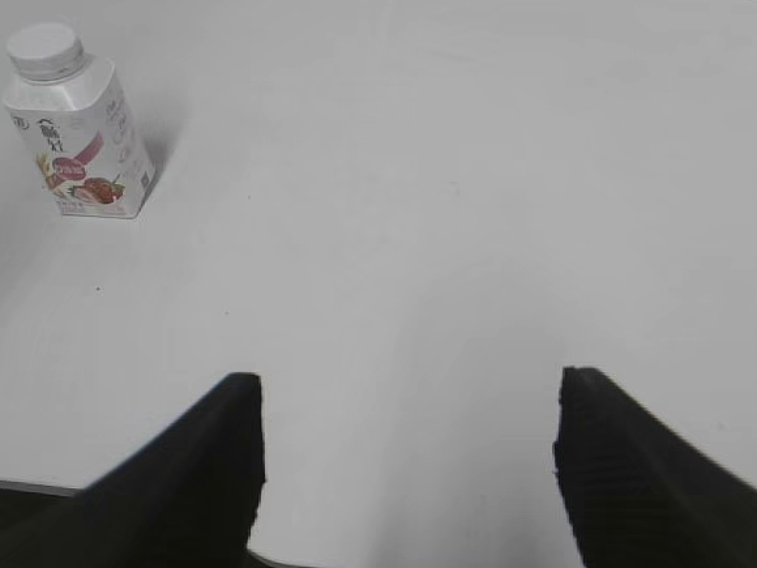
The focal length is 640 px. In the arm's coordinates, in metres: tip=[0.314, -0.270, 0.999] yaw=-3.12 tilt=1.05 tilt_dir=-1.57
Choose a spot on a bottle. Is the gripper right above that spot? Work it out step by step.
Bottle: at (65, 98)
Going straight down, the gripper lands: below the image
Offset right in the image ≈ -0.193 m
Offset up in the image ≈ 0.264 m
Image right, in the arm's axes = (cos(yaw), sin(yaw)) = (cos(-3.12), sin(-3.12)) = (-1.000, -0.022)
Image up, in the arm's axes = (-sin(yaw), cos(yaw)) = (0.022, -1.000)
Move = offset right × image right + offset up × image up = -0.193 × (-1.000, -0.022) + 0.264 × (0.022, -1.000) = (0.199, -0.260) m
Goal = tip + move = (0.314, -0.270) + (0.199, -0.260) = (0.513, -0.530) m
Length of the move = √(0.199² + (-0.260)²) = 0.327 m
Lined up (within 0.02 m)? 0.327 ≥ 0.02, so no
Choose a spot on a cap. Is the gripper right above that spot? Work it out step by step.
Cap: at (45, 51)
Going straight down, the gripper lands: below the image
Offset right in the image ≈ -0.200 m
Offset up in the image ≈ 0.276 m
Image right, in the arm's axes = (cos(yaw), sin(yaw)) = (cos(-3.12), sin(-3.12)) = (-1.000, -0.022)
Image up, in the arm's axes = (-sin(yaw), cos(yaw)) = (0.022, -1.000)
Move = offset right × image right + offset up × image up = -0.200 × (-1.000, -0.022) + 0.276 × (0.022, -1.000) = (0.206, -0.272) m
Goal = tip + move = (0.314, -0.270) + (0.206, -0.272) = (0.520, -0.542) m
Length of the move = √(0.206² + (-0.272)²) = 0.341 m
Lined up (within 0.02 m)? 0.341 ≥ 0.02, so no
